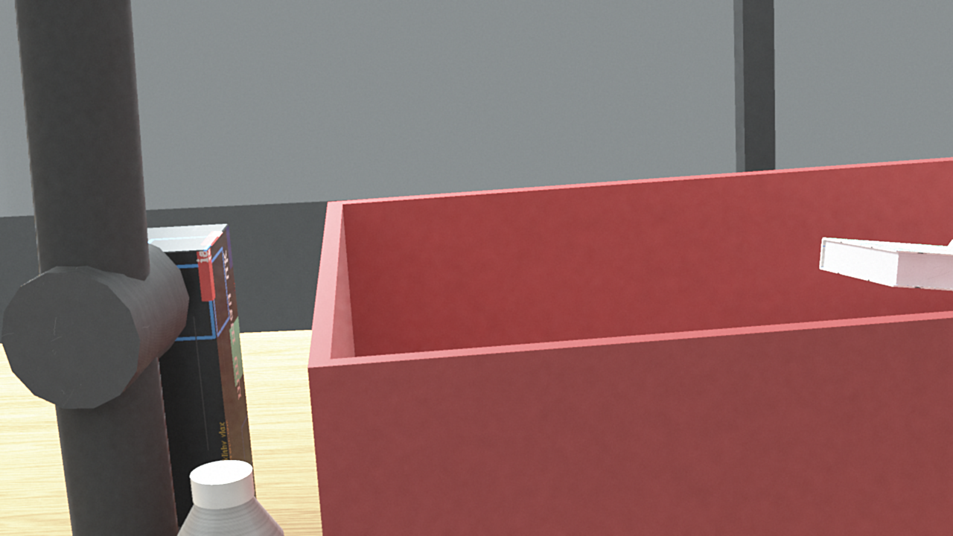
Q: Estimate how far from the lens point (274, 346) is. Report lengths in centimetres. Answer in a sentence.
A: The depth is 134.0 cm.
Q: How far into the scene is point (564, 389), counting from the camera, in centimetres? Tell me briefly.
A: About 72.6 cm.
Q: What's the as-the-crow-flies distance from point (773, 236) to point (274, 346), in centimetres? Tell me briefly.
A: Around 47.0 cm, point to point.
